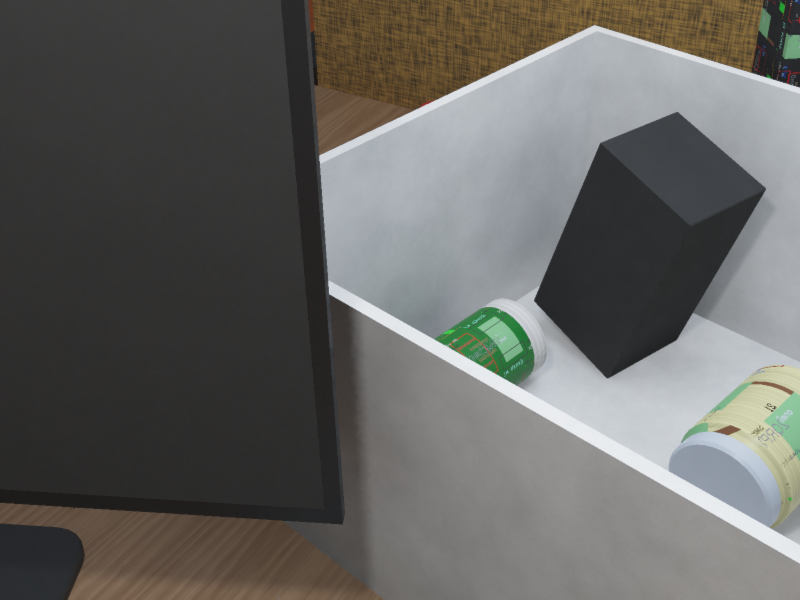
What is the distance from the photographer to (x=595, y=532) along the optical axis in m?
0.52

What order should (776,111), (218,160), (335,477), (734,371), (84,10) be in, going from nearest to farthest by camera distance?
(84,10) → (218,160) → (335,477) → (776,111) → (734,371)

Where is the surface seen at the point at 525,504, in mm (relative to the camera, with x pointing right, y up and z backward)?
(62, -101, -554)

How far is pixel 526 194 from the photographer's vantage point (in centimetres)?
90.9

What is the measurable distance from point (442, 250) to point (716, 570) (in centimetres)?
42.0

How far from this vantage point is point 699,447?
710 mm

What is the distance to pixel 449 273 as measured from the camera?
0.87m

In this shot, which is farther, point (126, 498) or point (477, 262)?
point (477, 262)

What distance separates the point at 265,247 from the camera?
19.51 inches

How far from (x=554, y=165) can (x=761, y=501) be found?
34.3 cm

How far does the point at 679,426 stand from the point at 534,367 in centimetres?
11.5

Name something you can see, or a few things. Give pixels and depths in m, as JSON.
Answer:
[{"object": "jar", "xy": [749, 447], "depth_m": 0.700}]

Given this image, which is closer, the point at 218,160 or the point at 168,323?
the point at 218,160

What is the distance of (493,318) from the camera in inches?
32.89

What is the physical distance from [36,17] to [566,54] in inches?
20.20

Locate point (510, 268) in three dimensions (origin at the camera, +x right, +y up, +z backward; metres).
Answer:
(0.092, 0.026, -0.936)

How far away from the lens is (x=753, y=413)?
71.7 cm

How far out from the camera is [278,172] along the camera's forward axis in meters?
0.47
